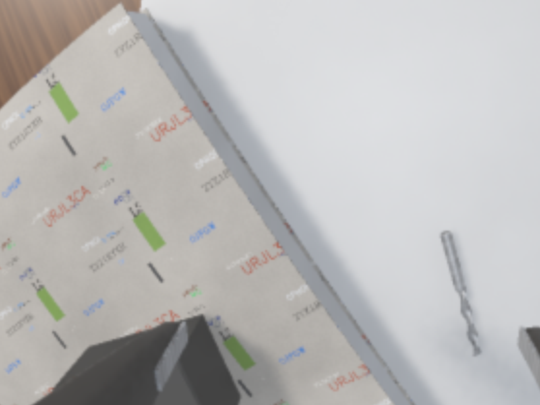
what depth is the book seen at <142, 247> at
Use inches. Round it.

about 9 in

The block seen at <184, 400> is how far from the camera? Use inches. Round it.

about 8 in

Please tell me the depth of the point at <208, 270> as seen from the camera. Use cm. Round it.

about 22 cm

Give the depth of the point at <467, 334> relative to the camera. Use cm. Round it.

about 23 cm

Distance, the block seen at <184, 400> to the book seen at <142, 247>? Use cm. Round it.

about 6 cm

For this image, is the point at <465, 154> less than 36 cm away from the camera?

yes

